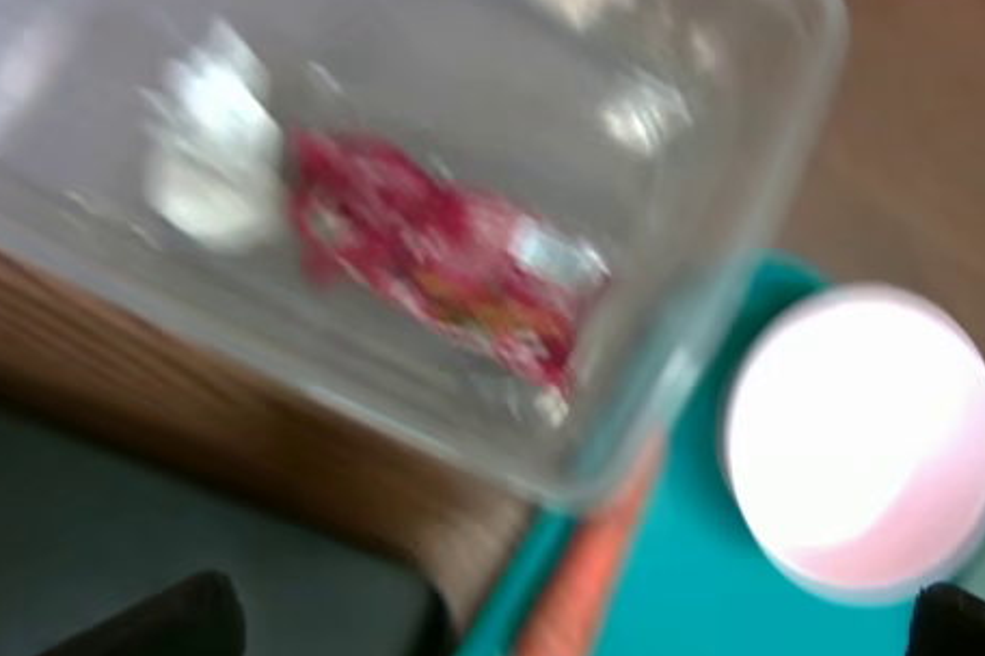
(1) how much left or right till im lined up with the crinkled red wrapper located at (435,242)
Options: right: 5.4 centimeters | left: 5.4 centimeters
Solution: left: 5.4 centimeters
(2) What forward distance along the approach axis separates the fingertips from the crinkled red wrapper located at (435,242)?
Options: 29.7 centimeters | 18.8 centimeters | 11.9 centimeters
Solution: 18.8 centimeters
